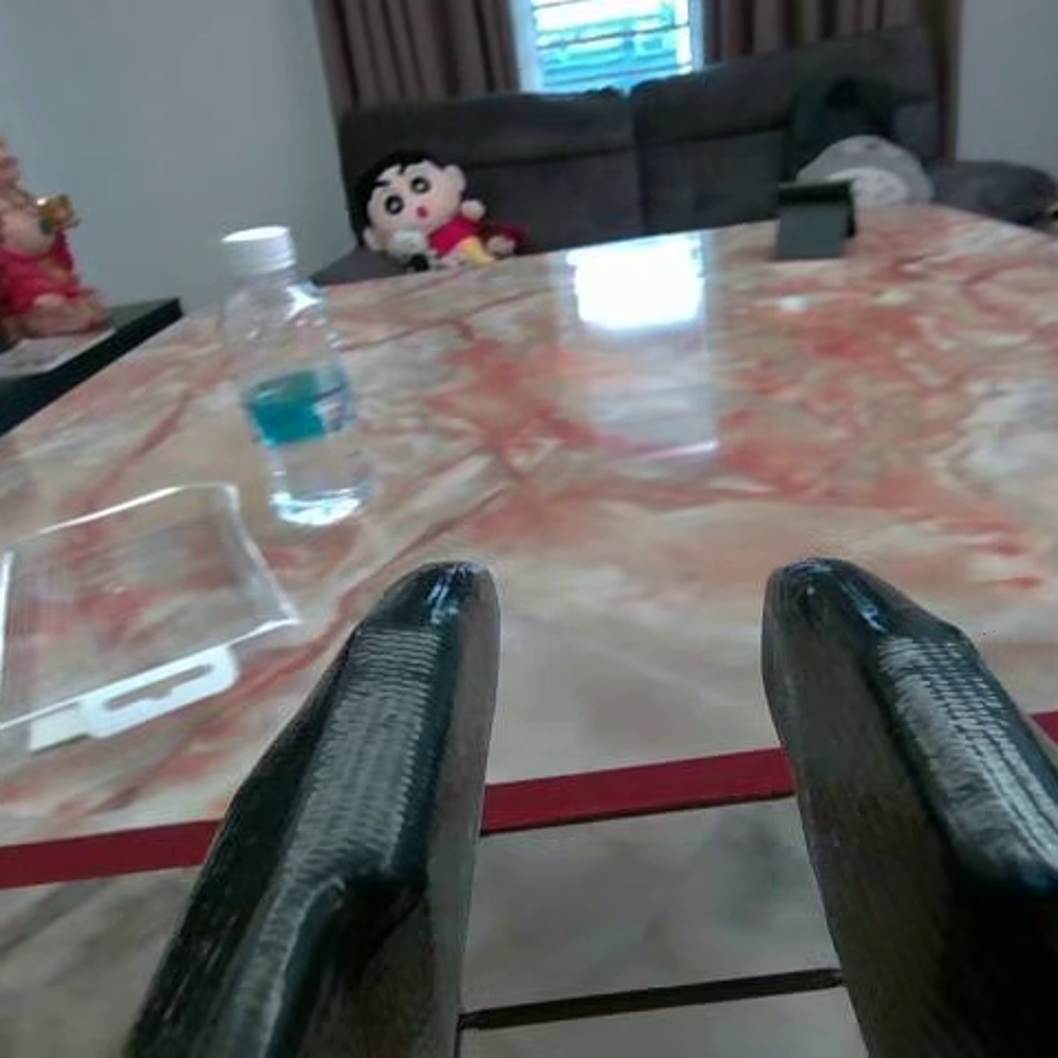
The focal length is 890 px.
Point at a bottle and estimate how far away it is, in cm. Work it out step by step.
Pixel: (287, 373)
Opposite edges: (242, 230), (336, 521)
Span in pixels = sqrt((336 - 242)**2 + (521 - 230)**2) = 306 px
Physical span ~ 14.1 cm
Depth = focal length * physical span / span in pixels = 890 * 14.1 / 306 = 41.0 cm
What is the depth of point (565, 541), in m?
0.393
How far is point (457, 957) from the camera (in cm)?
7.1
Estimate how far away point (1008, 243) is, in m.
0.785
